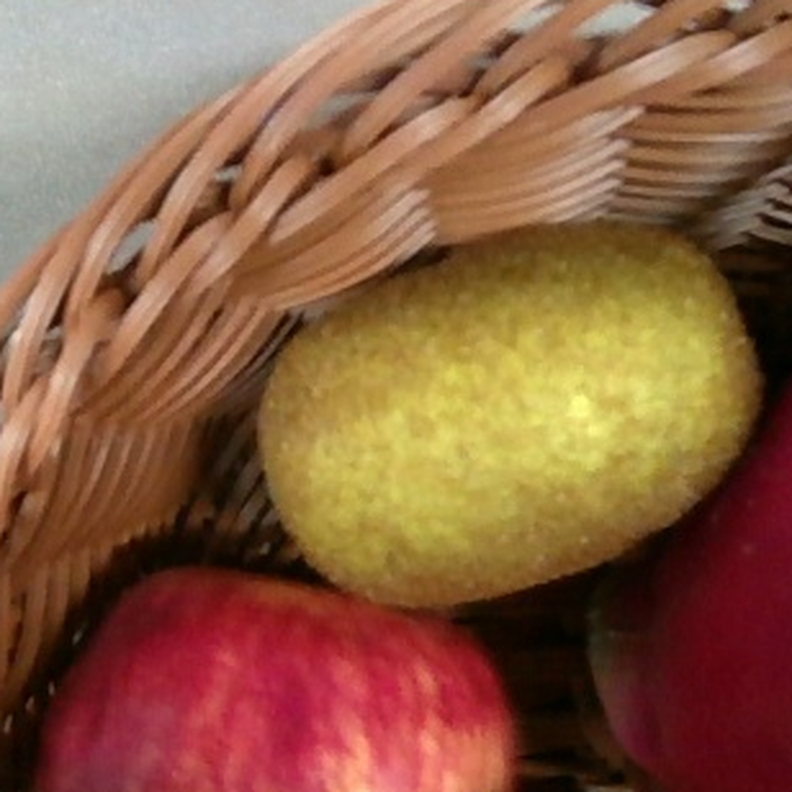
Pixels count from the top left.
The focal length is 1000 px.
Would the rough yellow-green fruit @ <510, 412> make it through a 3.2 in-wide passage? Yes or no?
yes
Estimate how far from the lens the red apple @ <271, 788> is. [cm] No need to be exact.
12 cm
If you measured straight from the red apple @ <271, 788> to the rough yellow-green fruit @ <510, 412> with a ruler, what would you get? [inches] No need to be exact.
2 in
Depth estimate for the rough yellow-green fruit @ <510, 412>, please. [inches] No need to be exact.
4 in
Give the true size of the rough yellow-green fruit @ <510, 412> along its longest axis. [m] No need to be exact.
0.06 m
